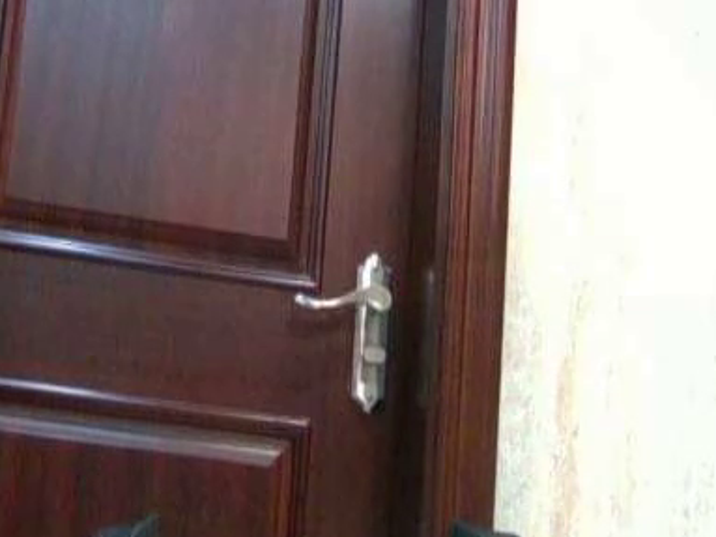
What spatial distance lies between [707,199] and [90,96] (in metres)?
0.75

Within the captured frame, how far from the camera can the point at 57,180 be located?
28.22 inches

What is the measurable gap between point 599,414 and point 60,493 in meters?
0.62

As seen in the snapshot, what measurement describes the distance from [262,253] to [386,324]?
167mm

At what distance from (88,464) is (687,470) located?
2.248 ft

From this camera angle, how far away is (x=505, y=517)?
67.2 cm

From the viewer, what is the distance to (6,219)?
69.6cm

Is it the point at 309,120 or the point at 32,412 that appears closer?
the point at 32,412

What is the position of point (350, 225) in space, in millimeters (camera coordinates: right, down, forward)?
(-14, -40, 784)

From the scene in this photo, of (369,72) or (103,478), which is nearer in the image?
(103,478)

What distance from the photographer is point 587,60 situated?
30.12 inches

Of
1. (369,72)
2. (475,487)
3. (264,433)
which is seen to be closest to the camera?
(475,487)

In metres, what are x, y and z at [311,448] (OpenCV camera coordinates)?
(-0.059, 0.165, 0.734)

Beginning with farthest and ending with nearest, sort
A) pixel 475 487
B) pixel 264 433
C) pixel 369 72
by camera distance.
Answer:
pixel 369 72 → pixel 264 433 → pixel 475 487

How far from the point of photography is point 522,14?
75.4cm

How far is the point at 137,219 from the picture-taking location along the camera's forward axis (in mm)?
731

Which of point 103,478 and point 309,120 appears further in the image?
point 309,120

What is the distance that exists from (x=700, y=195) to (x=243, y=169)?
0.54m

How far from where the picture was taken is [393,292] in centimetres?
77.8

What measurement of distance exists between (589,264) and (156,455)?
529mm

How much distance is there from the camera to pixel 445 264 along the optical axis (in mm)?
696

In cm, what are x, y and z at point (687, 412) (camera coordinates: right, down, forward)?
(36.5, 12.4, 73.1)

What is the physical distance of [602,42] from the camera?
772 mm
